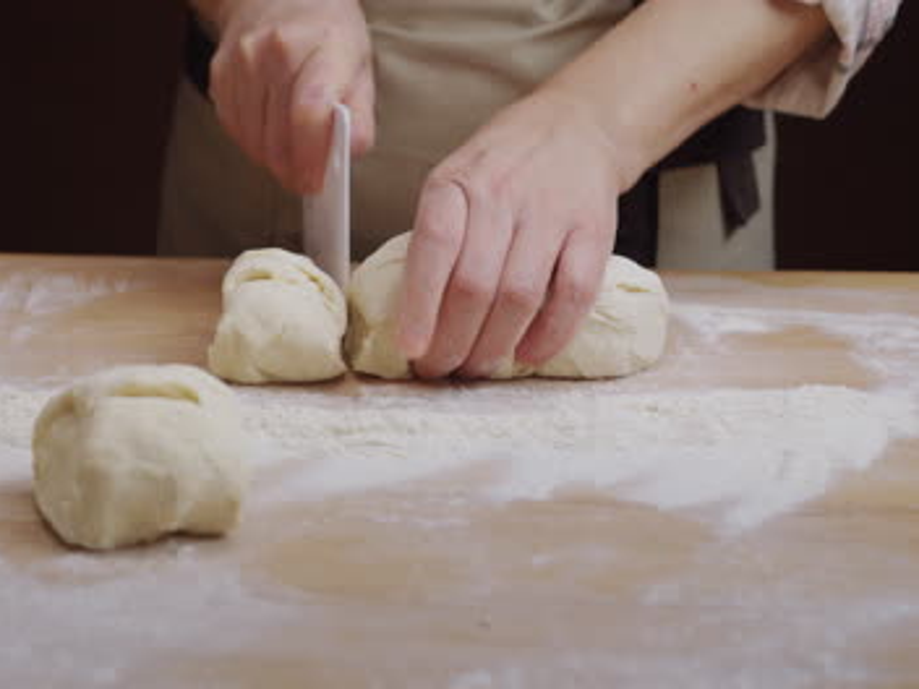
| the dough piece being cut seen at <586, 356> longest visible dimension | 17.5cm |
